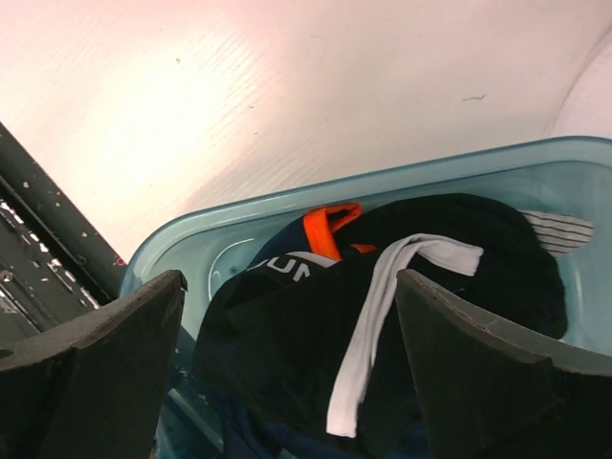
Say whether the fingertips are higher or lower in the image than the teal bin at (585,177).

lower

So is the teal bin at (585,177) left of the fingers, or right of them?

right

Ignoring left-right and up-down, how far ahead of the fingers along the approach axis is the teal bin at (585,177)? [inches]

4.2 inches

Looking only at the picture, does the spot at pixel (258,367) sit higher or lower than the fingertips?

lower

